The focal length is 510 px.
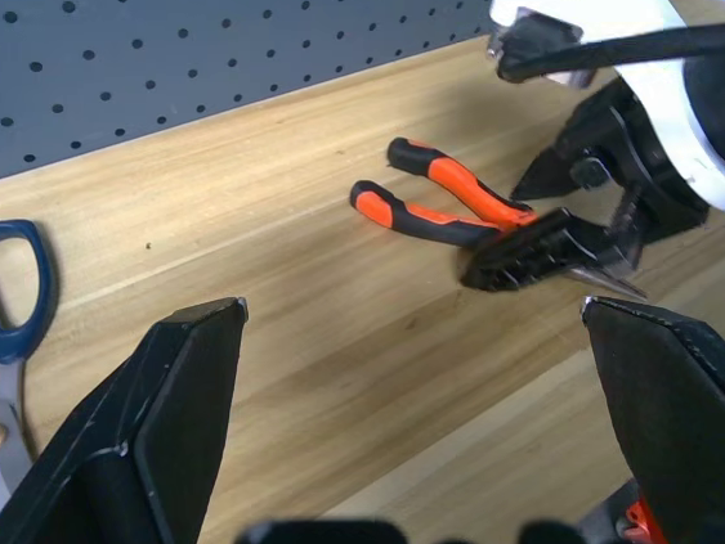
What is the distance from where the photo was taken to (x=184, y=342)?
7.7 centimetres

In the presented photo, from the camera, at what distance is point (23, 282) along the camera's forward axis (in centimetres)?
24.9

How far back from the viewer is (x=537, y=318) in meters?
0.251

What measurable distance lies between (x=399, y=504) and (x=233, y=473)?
6.8 centimetres

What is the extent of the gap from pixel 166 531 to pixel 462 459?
0.167 metres

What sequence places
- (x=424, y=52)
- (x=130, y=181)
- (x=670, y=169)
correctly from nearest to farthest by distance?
1. (x=670, y=169)
2. (x=130, y=181)
3. (x=424, y=52)

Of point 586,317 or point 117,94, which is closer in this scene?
point 586,317

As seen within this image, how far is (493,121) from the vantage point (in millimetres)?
330

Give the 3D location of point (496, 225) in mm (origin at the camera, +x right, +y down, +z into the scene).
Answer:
(71, -25, 269)

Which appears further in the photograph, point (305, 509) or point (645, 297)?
point (645, 297)

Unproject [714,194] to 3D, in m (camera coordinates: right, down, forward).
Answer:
(0.116, -0.026, 0.163)

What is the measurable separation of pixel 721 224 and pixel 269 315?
26.5 centimetres

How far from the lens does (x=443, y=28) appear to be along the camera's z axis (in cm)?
36.3

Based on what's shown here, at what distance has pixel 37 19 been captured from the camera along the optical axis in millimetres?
235

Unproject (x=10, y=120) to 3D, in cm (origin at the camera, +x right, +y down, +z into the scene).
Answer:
(-18.1, -7.9, 26.4)

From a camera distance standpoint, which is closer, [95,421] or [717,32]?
[95,421]

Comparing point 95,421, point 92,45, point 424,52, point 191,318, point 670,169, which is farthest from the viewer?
point 424,52

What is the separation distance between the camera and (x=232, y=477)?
0.206 m

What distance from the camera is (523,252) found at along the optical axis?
0.217m

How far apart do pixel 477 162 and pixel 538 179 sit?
43 mm

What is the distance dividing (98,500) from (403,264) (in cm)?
21.4

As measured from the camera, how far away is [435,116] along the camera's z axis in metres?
0.331

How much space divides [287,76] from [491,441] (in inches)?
9.87
